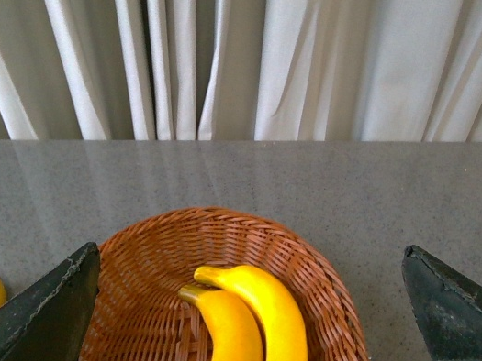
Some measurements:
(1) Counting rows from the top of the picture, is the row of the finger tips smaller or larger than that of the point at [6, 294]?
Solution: smaller
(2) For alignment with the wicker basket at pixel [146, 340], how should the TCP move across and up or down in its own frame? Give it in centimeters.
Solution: 7.4 centimeters to the left, 21.7 centimeters down
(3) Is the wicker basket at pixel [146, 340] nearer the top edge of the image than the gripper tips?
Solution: no
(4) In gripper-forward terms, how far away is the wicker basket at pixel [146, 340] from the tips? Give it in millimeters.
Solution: 126 millimeters
